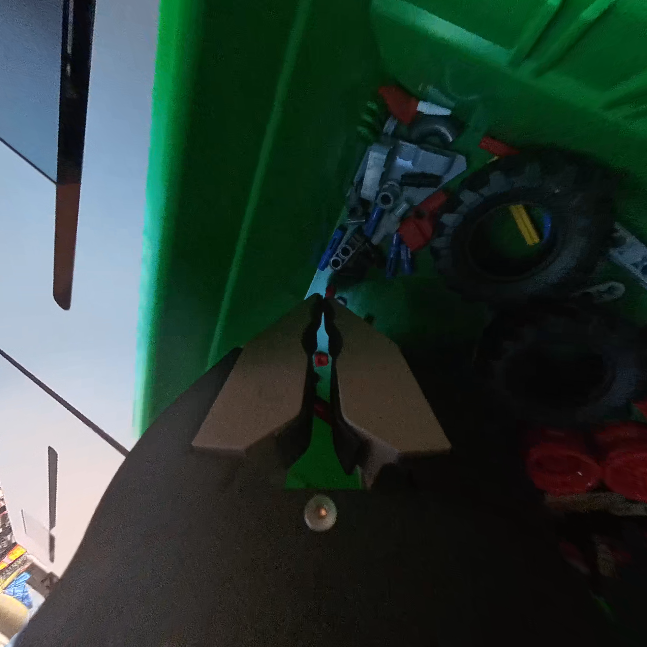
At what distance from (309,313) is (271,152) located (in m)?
0.06

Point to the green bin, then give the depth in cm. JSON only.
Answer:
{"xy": [245, 175], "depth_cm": 7.0}

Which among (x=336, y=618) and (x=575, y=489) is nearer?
(x=336, y=618)

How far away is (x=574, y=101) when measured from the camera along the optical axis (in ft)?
0.22

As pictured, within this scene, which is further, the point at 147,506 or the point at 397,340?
the point at 397,340

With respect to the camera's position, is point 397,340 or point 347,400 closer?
point 347,400

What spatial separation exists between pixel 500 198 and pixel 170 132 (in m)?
0.10

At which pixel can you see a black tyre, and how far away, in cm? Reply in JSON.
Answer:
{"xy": [518, 227], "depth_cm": 12.1}

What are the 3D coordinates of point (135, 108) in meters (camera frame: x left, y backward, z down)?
(0.107, -0.154, -0.122)

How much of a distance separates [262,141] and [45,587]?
2.87m

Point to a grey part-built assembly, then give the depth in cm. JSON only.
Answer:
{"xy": [402, 168], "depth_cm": 12.5}

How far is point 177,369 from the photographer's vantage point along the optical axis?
0.09 m

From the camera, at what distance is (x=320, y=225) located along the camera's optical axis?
12.6 centimetres

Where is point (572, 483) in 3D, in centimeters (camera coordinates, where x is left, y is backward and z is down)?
(-12.6, -13.7, 8.1)

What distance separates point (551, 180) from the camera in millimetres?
87

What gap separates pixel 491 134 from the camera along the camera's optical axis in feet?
0.36

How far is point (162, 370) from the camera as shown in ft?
0.28

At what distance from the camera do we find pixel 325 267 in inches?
6.06

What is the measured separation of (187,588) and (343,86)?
12.3cm

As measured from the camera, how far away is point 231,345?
116 mm
